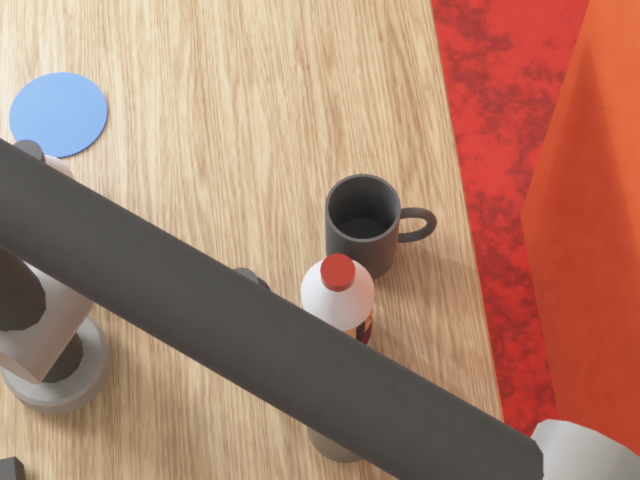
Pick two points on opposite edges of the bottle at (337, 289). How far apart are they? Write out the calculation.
True span ≈ 6.6 cm
Endpoints: (307, 272), (372, 309)
Apparent span = √((372 - 307)² + (309 - 272)²) = 75 px
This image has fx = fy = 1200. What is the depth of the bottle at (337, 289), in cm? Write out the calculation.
Distance from the camera = focal length · true span / apparent span = 1200 · 6.6 / 75 = 105.6 cm
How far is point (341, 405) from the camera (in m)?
0.673
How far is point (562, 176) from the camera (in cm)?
172.7
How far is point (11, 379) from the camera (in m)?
1.108
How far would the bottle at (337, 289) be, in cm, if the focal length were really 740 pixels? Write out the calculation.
Distance from the camera = focal length · true span / apparent span = 740 · 6.6 / 75 = 65.1 cm
